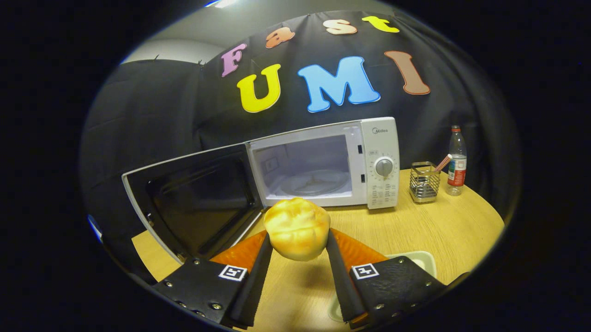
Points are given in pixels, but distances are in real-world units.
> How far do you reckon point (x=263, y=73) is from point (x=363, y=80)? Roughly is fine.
Somewhere around 53 centimetres.
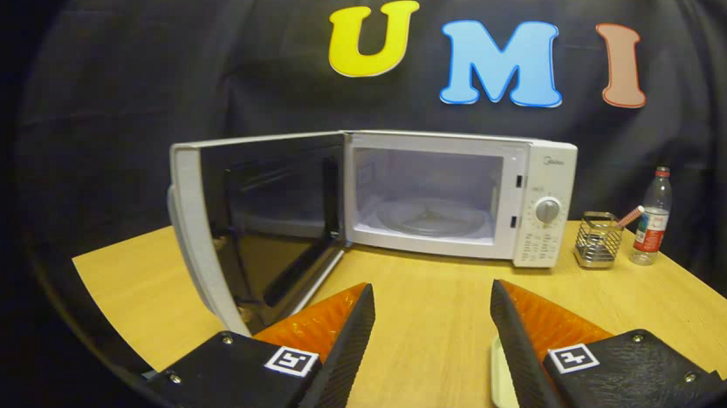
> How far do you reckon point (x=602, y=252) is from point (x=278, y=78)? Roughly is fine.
Somewhere around 106 centimetres.
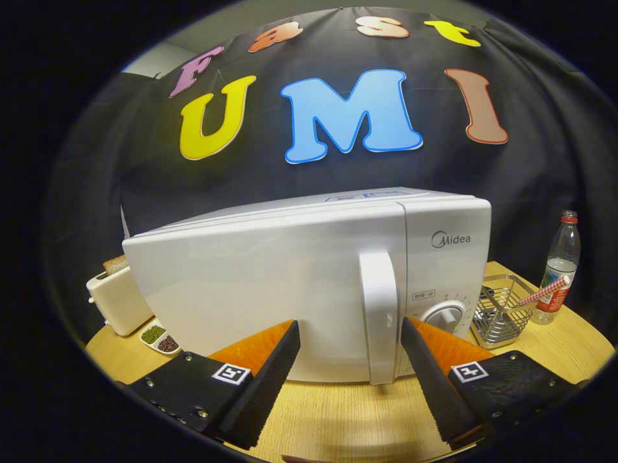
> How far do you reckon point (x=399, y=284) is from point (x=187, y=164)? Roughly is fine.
Somewhere around 68 centimetres.
